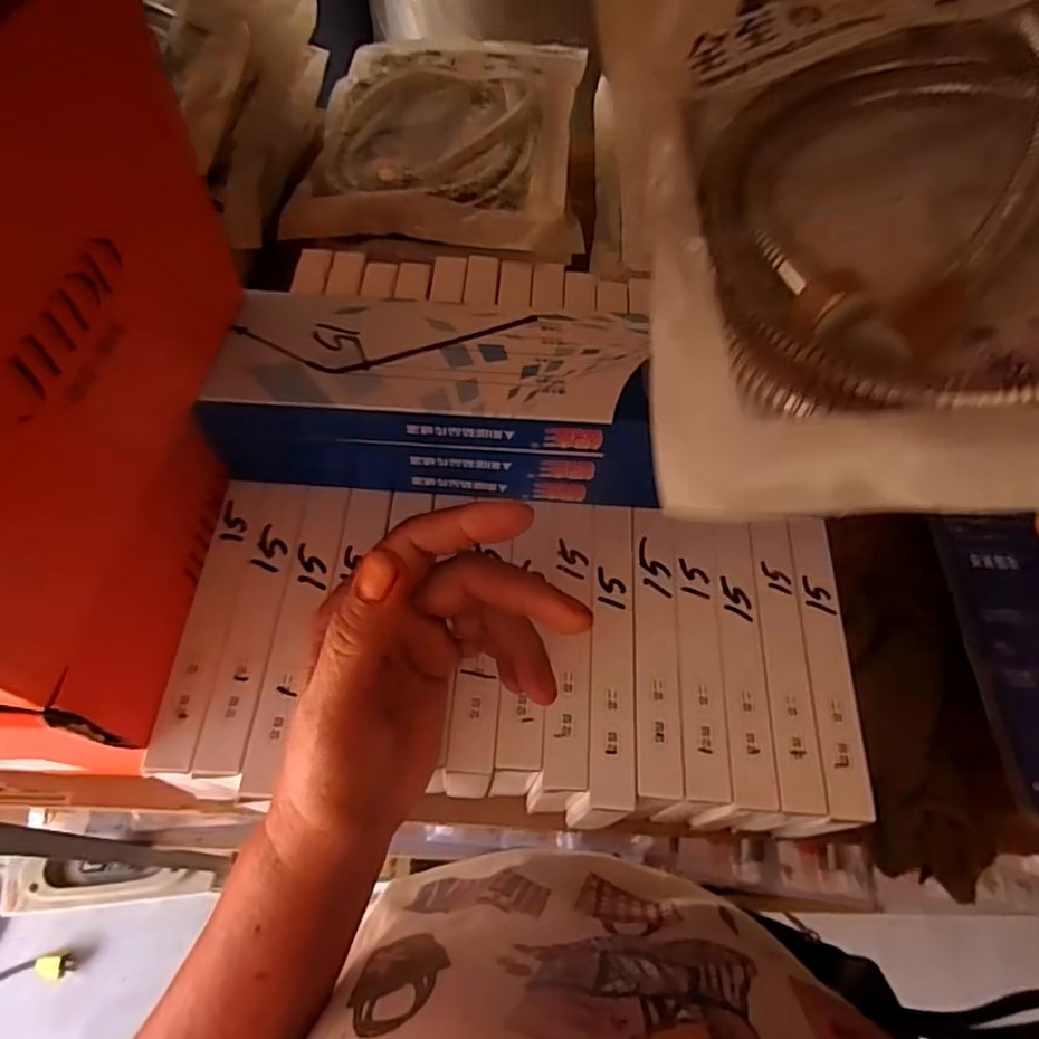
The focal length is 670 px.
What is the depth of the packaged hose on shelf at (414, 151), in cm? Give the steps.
Endpoints: (277, 232), (576, 232)
Real size ≈ 22.2 cm
Size in pixels = 576 - 277 = 299 px
Depth = focal length × real size / size in pixels = 670 × 22.2 / 299 = 49.7 cm
